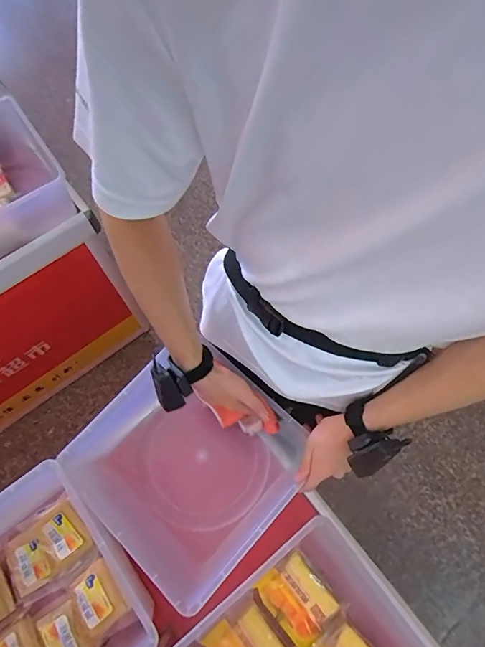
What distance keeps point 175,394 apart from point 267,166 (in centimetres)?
33.1

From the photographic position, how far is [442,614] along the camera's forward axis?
1195 millimetres

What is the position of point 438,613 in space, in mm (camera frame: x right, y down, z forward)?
(587, 868, 1195)

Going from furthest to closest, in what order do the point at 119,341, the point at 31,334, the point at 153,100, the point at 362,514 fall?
the point at 119,341 → the point at 362,514 → the point at 31,334 → the point at 153,100

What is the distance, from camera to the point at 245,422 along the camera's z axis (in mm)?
725

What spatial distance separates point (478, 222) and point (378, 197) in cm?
6.1

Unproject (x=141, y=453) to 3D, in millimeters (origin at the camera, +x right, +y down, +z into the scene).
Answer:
(-182, 235, 720)

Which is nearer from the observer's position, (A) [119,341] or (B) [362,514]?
(B) [362,514]

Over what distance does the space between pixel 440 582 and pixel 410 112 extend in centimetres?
147.3

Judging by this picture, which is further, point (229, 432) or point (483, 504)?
point (483, 504)

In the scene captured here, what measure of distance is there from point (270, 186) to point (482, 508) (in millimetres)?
1465

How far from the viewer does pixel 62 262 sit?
0.997 metres

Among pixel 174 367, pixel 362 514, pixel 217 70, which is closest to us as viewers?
pixel 217 70

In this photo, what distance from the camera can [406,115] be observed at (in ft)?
0.671

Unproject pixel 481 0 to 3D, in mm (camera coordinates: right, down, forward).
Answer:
(95, -129, 159)

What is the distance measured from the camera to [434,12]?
0.166 metres

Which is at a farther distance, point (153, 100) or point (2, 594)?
point (2, 594)

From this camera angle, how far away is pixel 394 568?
49.04 inches

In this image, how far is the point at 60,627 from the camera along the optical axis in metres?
0.601

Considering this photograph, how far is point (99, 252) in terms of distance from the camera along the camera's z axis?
3.473 feet

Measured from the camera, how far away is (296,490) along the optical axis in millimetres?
578

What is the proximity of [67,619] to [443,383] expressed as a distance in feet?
2.110

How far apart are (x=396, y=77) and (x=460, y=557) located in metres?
1.504
